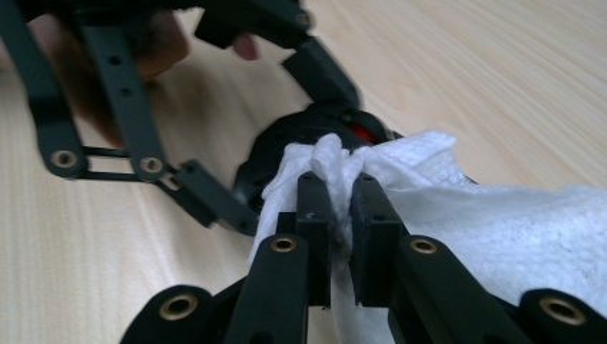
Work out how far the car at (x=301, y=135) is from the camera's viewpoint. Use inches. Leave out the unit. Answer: 4.9
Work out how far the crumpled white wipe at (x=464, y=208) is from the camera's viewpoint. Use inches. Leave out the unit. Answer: 3.8
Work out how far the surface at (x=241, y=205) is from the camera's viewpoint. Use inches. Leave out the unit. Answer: 4.5
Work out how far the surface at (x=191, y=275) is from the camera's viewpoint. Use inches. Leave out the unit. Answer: 5.3
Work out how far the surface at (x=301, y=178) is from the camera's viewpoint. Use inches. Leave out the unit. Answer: 3.4
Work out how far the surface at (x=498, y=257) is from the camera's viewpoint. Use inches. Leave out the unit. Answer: 3.5
